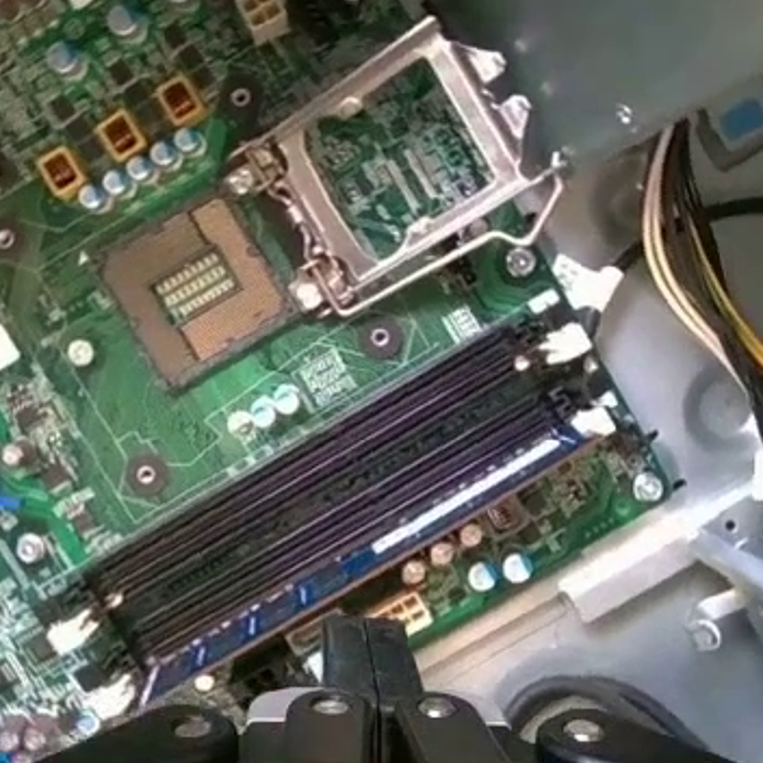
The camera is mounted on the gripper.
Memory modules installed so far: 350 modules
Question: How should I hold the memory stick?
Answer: By its edges, avoiding the contacts.

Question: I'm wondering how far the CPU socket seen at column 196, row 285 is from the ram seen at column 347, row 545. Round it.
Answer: Estimated: 8 cm.

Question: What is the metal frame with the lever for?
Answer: Clamping a processor in place.

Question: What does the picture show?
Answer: A black gripper is over a green computer motherboard in a metal case, with an open, empty processor socket and a blue memory module in one of the slots.

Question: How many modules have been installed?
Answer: 350 modules

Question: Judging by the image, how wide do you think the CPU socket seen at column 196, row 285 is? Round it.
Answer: roughly 4 cm

